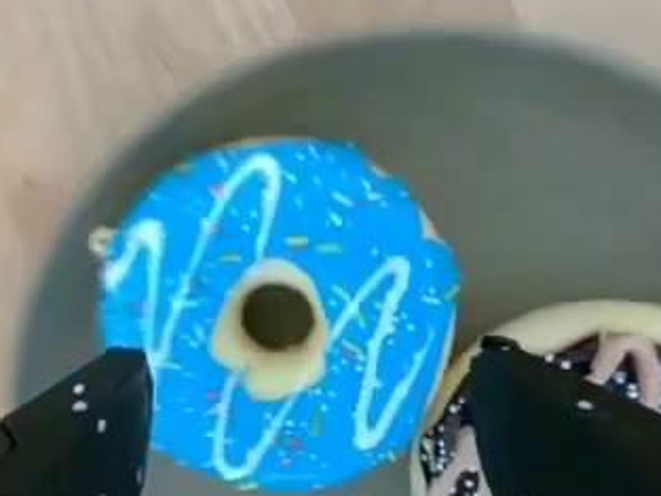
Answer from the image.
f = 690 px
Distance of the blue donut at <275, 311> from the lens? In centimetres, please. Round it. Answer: Approx. 16 centimetres
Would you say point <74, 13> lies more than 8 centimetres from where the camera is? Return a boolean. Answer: True
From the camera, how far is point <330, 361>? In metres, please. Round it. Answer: Approx. 0.16 metres
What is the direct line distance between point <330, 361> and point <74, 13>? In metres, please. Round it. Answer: Approx. 0.11 metres
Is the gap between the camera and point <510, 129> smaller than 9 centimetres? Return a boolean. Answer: False
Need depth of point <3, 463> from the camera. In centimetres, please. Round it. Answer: Approx. 6 centimetres
